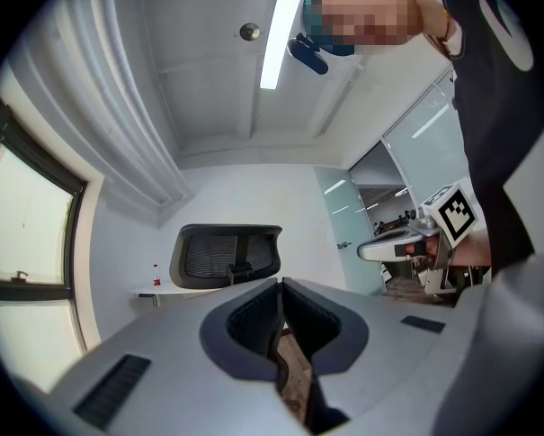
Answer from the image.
**Question:** Depth of point (260,128) from the viewer?
A: 1.1 meters
B: 1.6 meters
C: 2.3 meters
D: 3.4 meters
**Answer:** C: 2.3 meters

**Question:** Estimate how far from the lens point (356,239) is.
A: 0.6 meters
B: 1.9 meters
C: 1.1 meters
D: 3.6 meters
**Answer:** B: 1.9 meters

**Question:** In this picture, how far from the camera is point (370,147)?
A: 0.8 meters
B: 7.7 meters
C: 1.7 meters
D: 3.6 meters
**Answer:** C: 1.7 meters

**Question:** closer to camera: point (308,212) or point (387,186)?
A: point (387,186)
B: point (308,212)
**Answer:** B: point (308,212)

**Question:** What's the distance to point (180,214) from the camera position?
A: 0.9 meters
B: 1.7 meters
**Answer:** B: 1.7 meters

**Question:** Find the distance between point (187,282) and the camera.
A: 0.5 meters
B: 0.3 meters
C: 0.9 meters
D: 0.2 meters
**Answer:** B: 0.3 meters

**Question:** Determine the distance from point (356,239) to point (387,186).
A: 3.4 meters
B: 1.2 meters
C: 2.0 meters
**Answer:** C: 2.0 meters

